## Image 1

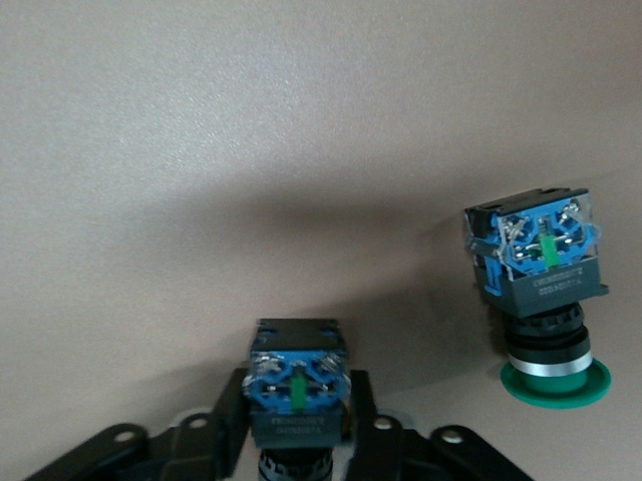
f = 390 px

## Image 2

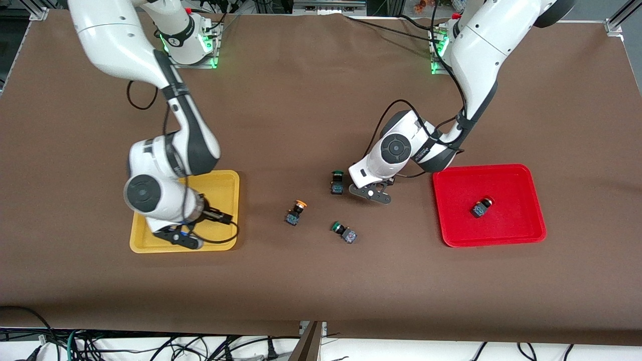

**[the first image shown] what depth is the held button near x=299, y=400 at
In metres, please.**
0.131 metres

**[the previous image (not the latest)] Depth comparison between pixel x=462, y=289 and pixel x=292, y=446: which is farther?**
pixel x=462, y=289

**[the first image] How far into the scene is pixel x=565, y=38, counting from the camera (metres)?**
0.146 metres

